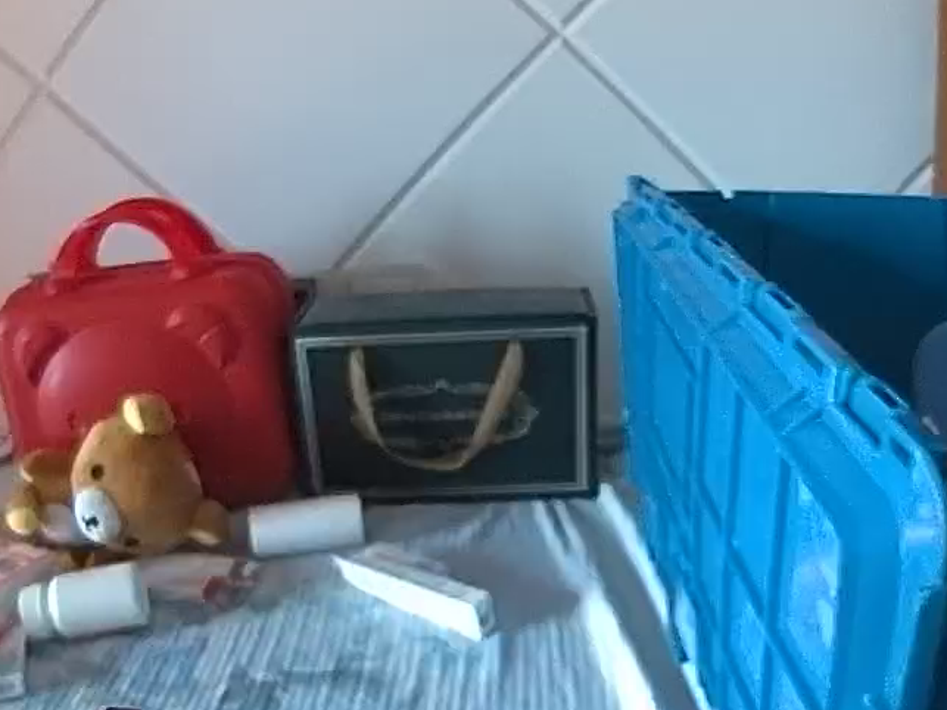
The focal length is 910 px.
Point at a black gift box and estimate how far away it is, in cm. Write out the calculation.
Position in the image: (398, 379)
Edges: (297, 398), (593, 391)
Span in the image = √((593 - 297)² + (398 - 391)²) = 296 px
Real span ≈ 26.8 cm
Distance from the camera = focal length × real span / span in the image = 910 × 26.8 / 296 = 82.4 cm
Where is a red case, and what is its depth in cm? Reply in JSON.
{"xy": [193, 326], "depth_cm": 74.8}
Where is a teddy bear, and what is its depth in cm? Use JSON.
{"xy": [127, 491], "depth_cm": 68.6}
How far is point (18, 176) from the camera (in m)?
0.91
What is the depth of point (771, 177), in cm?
99.5
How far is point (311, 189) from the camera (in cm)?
95.9
